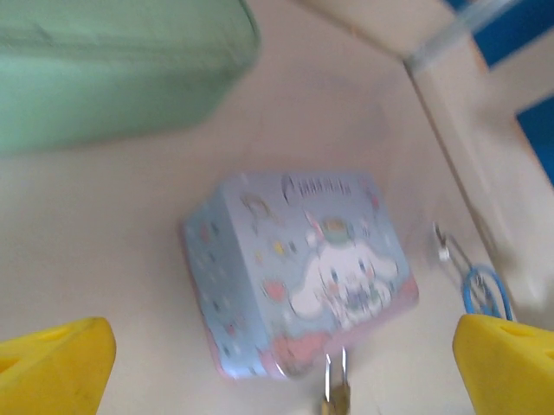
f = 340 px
[request] to point at the small brass padlock how must the gripper move in left right and up down
Use cm. Digits only. Use signs: + is left and down.
[reply] (-4.3, +18.3)
[request] What's the remaining forward stroke to the small brass padlock? Use cm. Digits only.
[reply] 10.3
